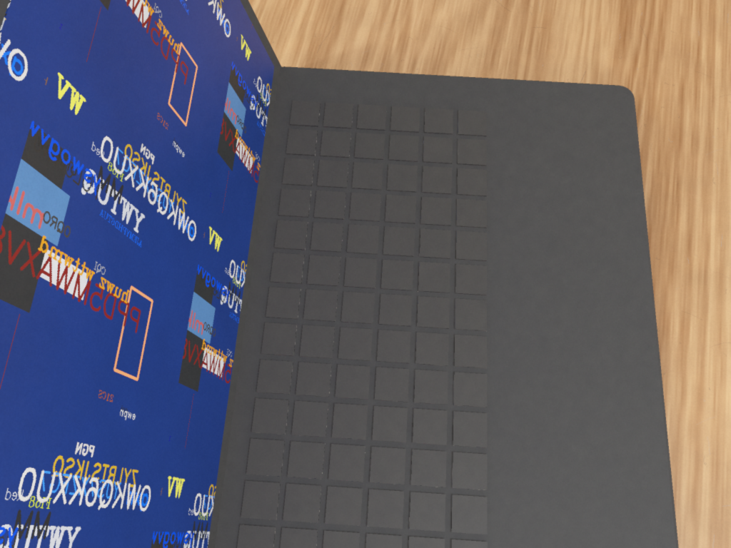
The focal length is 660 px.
> Verify: the spot at pixel (97, 16) has smaller depth from the camera than the laptop located at (315, 297). (Y/N)
Y.
> Give the depth of the spot at pixel (140, 285) relative to the camera. Use inches.
9.4 inches.
> How much distance separates the camera from the spot at pixel (43, 21) (inches)?
7.6 inches.
> Distance of the spot at pixel (168, 339) from the lens (inches)?
10.2 inches.
> Measure how far the spot at pixel (140, 285) and the spot at pixel (168, 339) are from each other. Use inches.
1.1 inches.
> How far does the spot at pixel (575, 538) sit from the laptop located at (315, 297) (inches)?
6.5 inches.
> The spot at pixel (575, 538) and the spot at pixel (505, 195): which one is nearer to the camera?
The spot at pixel (575, 538).
> From the camera, how far is the spot at pixel (645, 121) (inches)?
15.4 inches.
